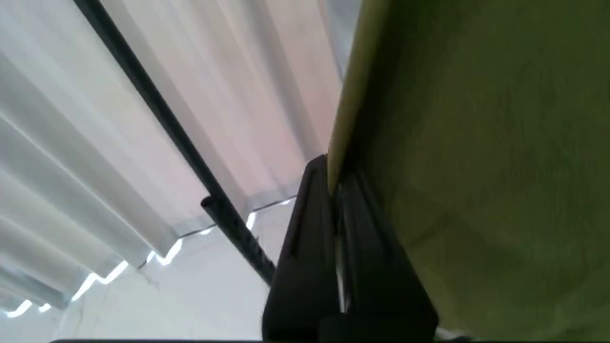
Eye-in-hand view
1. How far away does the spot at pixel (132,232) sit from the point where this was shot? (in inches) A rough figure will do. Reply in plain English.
It's about 54in away.
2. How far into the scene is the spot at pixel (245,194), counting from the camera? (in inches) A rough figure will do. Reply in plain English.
Its depth is about 57in.
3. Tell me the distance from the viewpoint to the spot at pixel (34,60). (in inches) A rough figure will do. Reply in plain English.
I'd estimate 35in.
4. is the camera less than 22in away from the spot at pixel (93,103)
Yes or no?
No.
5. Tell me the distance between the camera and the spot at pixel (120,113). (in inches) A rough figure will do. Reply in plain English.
Approximately 41in.
